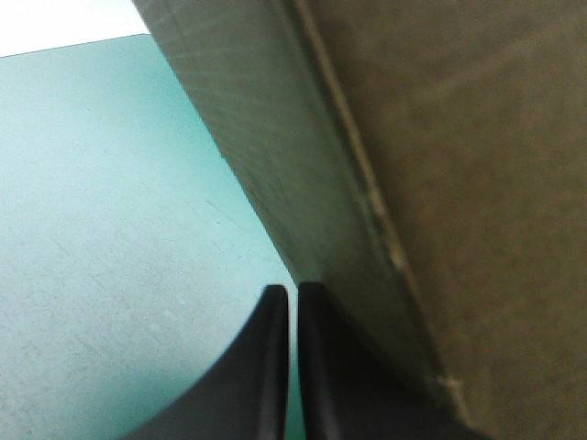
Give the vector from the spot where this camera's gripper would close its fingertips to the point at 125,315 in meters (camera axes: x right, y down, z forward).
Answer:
(-0.154, 0.078, 0.303)

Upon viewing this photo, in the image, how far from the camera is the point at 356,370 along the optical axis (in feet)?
0.251

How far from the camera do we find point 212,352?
44.0 centimetres

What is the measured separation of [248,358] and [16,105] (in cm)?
61.5

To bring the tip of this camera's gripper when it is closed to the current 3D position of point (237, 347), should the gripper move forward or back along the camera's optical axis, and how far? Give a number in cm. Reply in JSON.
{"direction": "back", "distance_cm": 3.5}

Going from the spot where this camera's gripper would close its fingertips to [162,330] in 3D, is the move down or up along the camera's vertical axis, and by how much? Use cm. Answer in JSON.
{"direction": "down", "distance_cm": 9.4}

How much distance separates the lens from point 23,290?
40.1 centimetres

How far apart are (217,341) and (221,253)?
0.117 metres

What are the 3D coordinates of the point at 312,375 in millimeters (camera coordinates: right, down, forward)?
(4, 30, 77)

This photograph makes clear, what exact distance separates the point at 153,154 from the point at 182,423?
590 millimetres

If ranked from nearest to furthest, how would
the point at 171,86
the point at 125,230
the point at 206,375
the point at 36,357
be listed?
the point at 206,375 → the point at 36,357 → the point at 125,230 → the point at 171,86

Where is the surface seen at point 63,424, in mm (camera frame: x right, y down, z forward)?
(-168, 169, 340)

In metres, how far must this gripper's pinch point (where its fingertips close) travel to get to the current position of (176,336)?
0.345

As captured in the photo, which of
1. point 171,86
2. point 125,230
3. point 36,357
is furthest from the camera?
point 171,86

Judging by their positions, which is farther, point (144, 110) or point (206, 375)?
point (144, 110)

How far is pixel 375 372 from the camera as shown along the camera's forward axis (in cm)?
7.6

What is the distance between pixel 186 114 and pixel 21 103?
227 mm

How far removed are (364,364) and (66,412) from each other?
0.350m

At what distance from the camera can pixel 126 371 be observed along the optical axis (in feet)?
1.268

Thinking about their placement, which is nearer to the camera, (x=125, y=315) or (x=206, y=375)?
(x=206, y=375)

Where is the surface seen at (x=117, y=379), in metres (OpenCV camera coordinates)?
(-0.143, 0.151, 0.380)

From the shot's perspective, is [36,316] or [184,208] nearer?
[36,316]

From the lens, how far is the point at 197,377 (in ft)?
1.364

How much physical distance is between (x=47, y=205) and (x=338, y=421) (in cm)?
49.9

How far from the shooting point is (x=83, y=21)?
780mm

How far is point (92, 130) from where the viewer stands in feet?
1.974

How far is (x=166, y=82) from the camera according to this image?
769 mm
